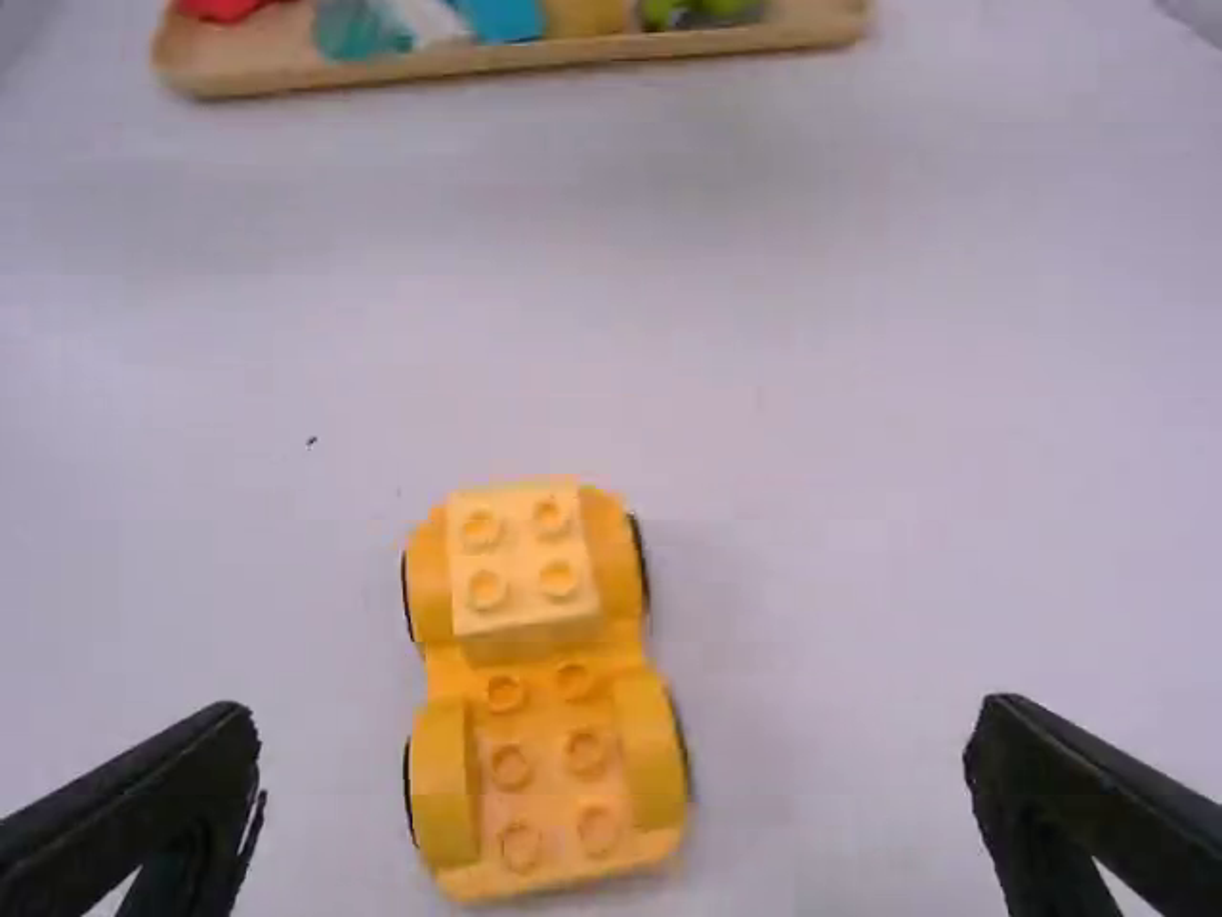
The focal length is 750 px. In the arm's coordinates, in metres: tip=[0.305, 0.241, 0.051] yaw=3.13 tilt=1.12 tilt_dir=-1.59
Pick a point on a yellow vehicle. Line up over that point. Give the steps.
Yellow vehicle: at (545, 747)
Going straight down, the gripper lands at: (617, 860)
Offset right in the picture ~ -0.015 m
Offset up in the picture ~ 0.022 m
Picture right, in the arm's axes = (cos(yaw), sin(yaw)) = (cos(3.13), sin(3.13)) = (-1.000, 0.012)
Picture up, in the arm's axes = (-sin(yaw), cos(yaw)) = (-0.012, -1.000)
Move = offset right * picture right + offset up * picture up = -0.015 * (-1.000, 0.012) + 0.022 * (-0.012, -1.000) = (0.015, -0.022) m
Goal = tip + move = (0.305, 0.241) + (0.015, -0.022) = (0.320, 0.219) m
Length of the move = sqrt(0.015**2 + (-0.022)**2) = 0.027 m
Lined up to begin with (within 0.02 m)? 0.027 >= 0.02, so no
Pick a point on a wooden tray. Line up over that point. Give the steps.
Wooden tray: at (480, 63)
Going straight down, the gripper lands at: (617, 860)
Offset right in the picture ~ -0.065 m
Offset up in the picture ~ 0.360 m
Picture right, in the arm's axes = (cos(yaw), sin(yaw)) = (cos(3.13), sin(3.13)) = (-1.000, 0.012)
Picture up, in the arm's axes = (-sin(yaw), cos(yaw)) = (-0.012, -1.000)
Move = offset right * picture right + offset up * picture up = -0.065 * (-1.000, 0.012) + 0.360 * (-0.012, -1.000) = (0.061, -0.361) m
Goal = tip + move = (0.305, 0.241) + (0.061, -0.361) = (0.366, -0.120) m
Length of the move = sqrt(0.061**2 + (-0.361)**2) = 0.366 m
Lined up to begin with (within 0.02 m)? 0.366 >= 0.02, so no
